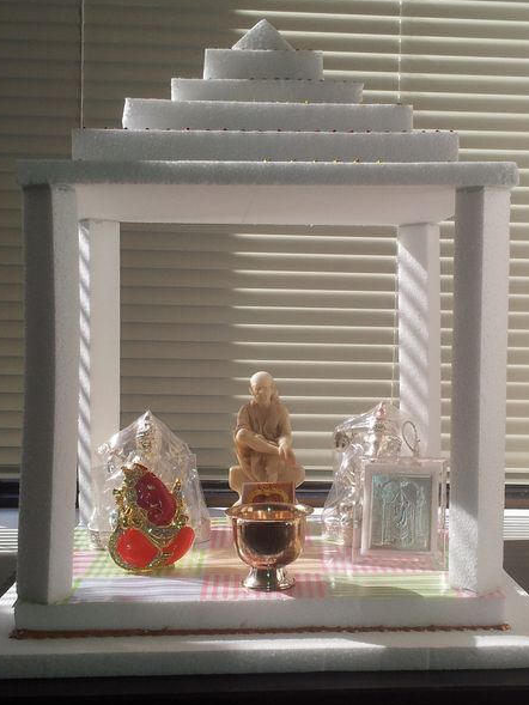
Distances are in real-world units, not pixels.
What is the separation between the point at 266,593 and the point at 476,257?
39cm

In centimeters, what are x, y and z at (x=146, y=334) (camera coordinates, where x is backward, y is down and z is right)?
(-154, -3, -18)

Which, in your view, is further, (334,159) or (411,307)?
(411,307)

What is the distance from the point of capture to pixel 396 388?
5.05 ft

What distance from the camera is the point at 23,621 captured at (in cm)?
97

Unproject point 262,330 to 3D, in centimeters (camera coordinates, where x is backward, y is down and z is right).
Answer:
(-154, -3, 0)

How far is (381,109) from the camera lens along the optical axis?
3.38ft

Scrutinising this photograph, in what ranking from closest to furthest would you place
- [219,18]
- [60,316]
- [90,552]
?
[60,316], [90,552], [219,18]

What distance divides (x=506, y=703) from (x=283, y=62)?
69 cm

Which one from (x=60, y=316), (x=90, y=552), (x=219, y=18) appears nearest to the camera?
(x=60, y=316)

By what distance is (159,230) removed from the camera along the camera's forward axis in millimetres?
1542

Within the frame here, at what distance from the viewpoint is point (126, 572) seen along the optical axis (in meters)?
1.07

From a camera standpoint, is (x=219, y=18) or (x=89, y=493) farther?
(x=219, y=18)

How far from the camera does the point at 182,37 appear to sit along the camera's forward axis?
1.52 meters

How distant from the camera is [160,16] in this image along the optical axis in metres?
1.51

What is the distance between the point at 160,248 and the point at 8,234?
0.74 feet

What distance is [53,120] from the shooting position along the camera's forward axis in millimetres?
1524

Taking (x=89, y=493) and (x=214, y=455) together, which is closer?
(x=89, y=493)

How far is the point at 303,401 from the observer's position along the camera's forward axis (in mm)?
1544

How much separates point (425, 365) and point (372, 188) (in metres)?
0.35

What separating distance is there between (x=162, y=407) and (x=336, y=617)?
2.12 feet

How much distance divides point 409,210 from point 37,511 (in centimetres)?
54

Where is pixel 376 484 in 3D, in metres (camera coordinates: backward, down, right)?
(-1.07, 0.14, 0.12)
